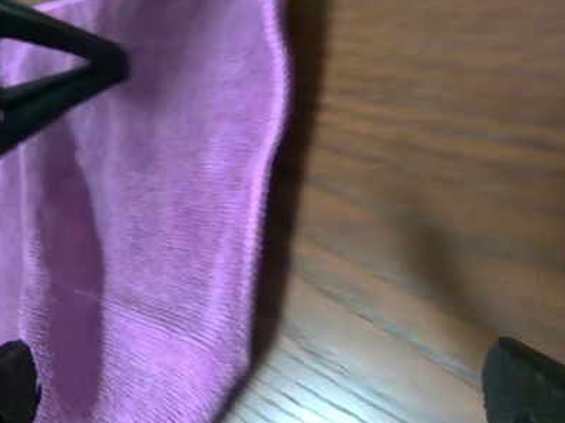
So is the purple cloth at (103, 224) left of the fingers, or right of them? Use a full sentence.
With respect to the fingers, the purple cloth is located on the left.

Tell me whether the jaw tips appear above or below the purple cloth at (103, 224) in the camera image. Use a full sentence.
In the camera image, the jaw tips are below the purple cloth at (103, 224).

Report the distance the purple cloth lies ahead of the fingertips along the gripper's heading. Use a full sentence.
The fingertips would draw level with the purple cloth after a forward move of 0.136m.

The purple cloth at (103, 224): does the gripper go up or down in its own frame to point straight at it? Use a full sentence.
For pointing at the purple cloth at (103, 224), the required vertical shift in the gripper frame is down.

